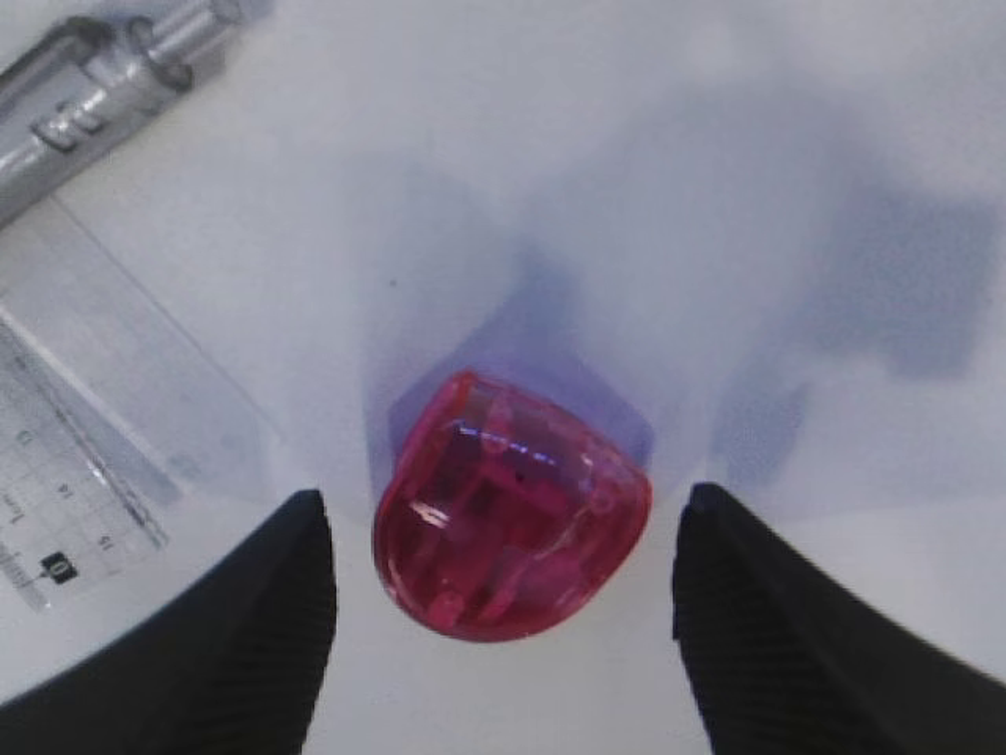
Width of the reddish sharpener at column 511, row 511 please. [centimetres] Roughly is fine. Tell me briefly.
Width-wise, the reddish sharpener at column 511, row 511 comes in at 4 centimeters.

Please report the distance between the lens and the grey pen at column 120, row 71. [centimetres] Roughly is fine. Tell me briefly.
The grey pen at column 120, row 71 sits 10 centimeters from the camera.

